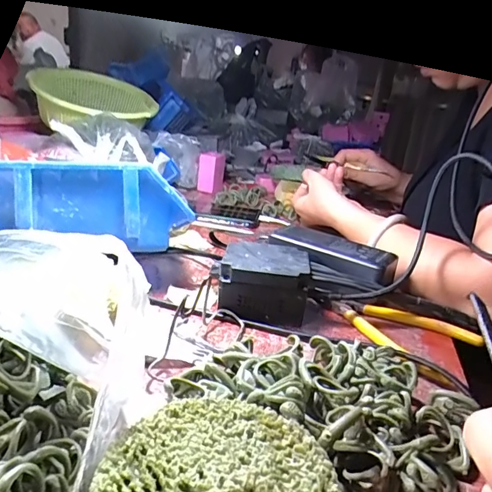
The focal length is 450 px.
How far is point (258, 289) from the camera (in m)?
0.391
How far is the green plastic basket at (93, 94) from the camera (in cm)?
73.9
